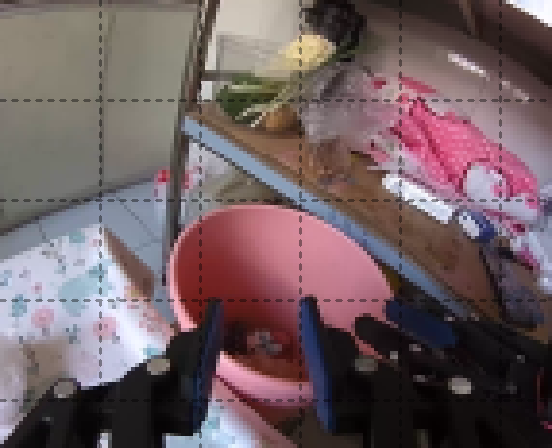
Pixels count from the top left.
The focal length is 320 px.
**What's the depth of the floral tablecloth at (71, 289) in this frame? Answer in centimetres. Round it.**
24cm.

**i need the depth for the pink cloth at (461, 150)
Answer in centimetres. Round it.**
54cm.

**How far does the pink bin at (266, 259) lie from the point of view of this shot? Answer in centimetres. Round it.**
40cm.

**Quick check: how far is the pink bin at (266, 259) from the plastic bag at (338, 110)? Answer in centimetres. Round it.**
26cm.

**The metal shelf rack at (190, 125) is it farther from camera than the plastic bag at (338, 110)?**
Yep.

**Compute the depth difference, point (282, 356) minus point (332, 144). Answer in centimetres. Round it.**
-7cm.

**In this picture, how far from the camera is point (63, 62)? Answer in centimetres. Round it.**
65cm.

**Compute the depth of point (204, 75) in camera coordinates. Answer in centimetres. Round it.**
56cm.

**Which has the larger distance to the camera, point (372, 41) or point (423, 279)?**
Point (372, 41).

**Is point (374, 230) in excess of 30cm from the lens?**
Yep.

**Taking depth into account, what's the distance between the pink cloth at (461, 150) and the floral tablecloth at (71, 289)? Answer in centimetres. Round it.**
67cm.

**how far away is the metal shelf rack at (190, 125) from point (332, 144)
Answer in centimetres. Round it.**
28cm.

